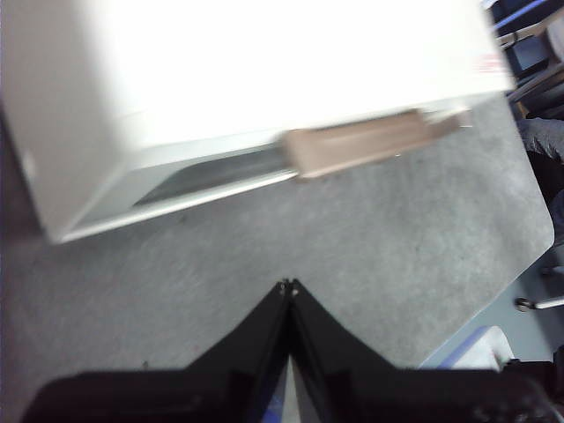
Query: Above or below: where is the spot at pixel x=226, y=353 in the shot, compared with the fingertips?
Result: In the shot, the spot at pixel x=226, y=353 is below the fingertips.
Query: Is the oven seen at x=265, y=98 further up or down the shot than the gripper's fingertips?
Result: In the shot, the oven seen at x=265, y=98 appears further up.
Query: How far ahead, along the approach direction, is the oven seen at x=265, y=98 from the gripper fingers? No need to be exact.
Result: About 8 cm.
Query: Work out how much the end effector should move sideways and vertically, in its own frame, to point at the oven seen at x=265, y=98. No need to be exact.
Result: It's 1 cm left and 6 cm up in the gripper's frame.
